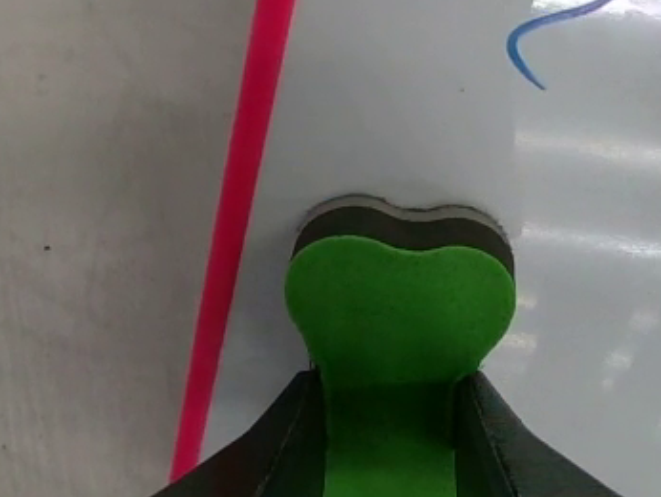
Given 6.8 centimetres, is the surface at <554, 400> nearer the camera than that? no
